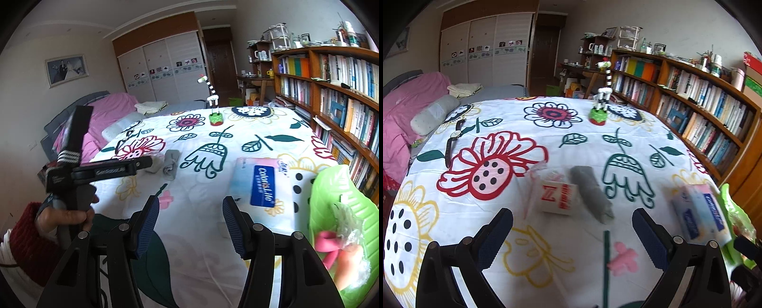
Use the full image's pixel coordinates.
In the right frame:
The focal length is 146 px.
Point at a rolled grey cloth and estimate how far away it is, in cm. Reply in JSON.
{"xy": [591, 192], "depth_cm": 18.2}
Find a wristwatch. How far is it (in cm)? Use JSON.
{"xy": [453, 137], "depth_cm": 23.8}
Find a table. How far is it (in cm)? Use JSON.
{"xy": [548, 260], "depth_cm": 13.2}
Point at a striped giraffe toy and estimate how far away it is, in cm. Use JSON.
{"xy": [602, 99], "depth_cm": 32.3}
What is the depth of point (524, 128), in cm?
29.4
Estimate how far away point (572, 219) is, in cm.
17.2
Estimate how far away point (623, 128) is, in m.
0.367
